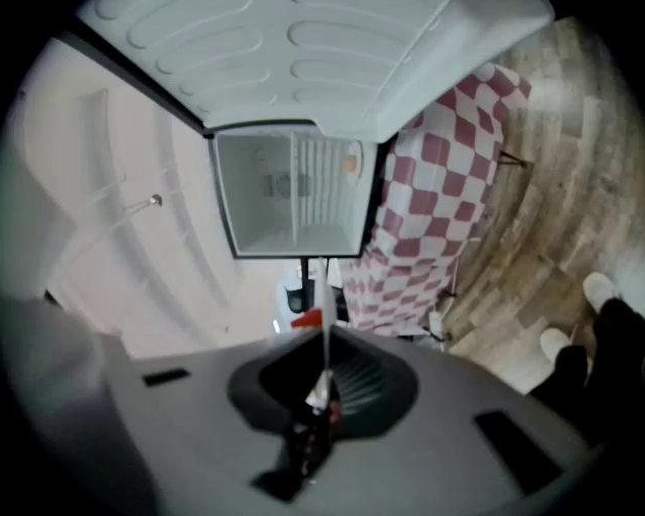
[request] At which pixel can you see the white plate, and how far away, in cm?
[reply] No white plate in view.
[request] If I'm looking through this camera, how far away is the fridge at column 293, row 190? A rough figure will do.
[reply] 45 cm.
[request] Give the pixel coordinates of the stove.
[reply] Not found.
